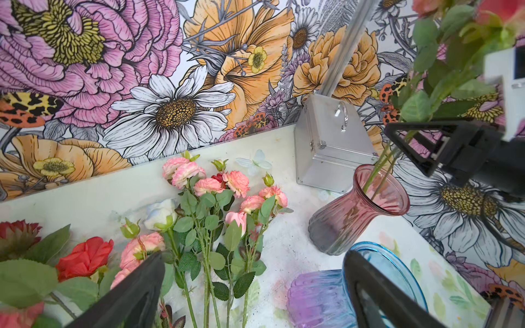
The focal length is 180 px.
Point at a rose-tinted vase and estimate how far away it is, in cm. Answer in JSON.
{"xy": [338, 223], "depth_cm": 39.0}
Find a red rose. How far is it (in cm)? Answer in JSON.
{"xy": [86, 258], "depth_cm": 31.5}
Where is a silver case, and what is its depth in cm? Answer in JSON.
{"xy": [332, 151], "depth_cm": 46.7}
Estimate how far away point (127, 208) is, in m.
0.426
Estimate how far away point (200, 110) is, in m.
0.515
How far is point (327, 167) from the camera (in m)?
0.508
